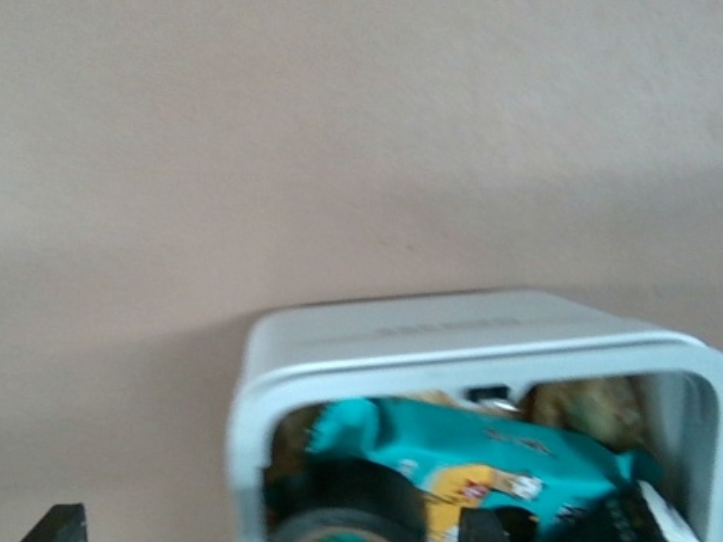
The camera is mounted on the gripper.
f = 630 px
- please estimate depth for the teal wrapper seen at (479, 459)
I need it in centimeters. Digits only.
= 18.7
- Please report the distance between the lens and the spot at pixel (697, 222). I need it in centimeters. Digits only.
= 30.7
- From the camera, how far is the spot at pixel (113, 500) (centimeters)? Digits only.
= 28.6
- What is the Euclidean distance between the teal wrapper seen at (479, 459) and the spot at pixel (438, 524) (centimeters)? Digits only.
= 2.6
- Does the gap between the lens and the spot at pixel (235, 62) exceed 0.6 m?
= No
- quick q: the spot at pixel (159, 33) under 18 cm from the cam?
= No
